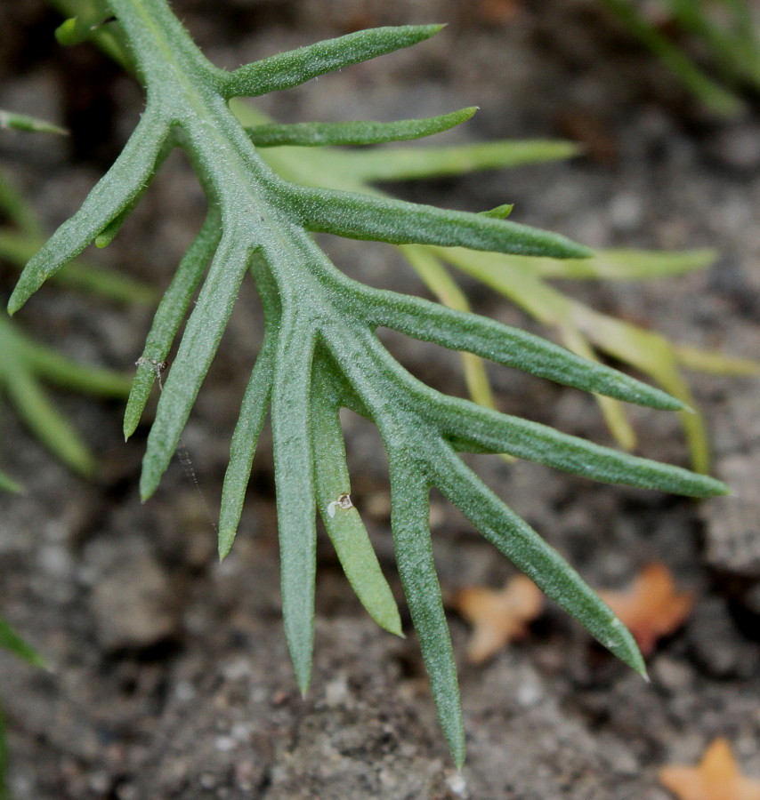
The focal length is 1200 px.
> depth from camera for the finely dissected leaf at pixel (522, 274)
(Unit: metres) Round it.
0.10 metres
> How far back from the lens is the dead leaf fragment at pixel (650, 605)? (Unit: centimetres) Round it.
10 centimetres
